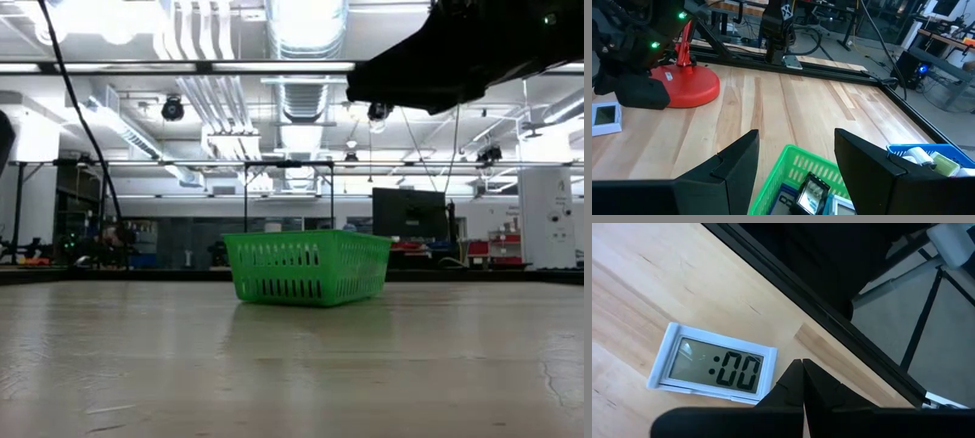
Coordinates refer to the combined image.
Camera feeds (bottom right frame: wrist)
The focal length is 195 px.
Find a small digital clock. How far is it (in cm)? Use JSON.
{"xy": [711, 364], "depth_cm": 10.3}
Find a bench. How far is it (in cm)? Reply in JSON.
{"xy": [640, 289], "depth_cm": 11.3}
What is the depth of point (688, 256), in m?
0.126
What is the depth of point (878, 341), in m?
0.167
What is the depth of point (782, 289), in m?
0.143
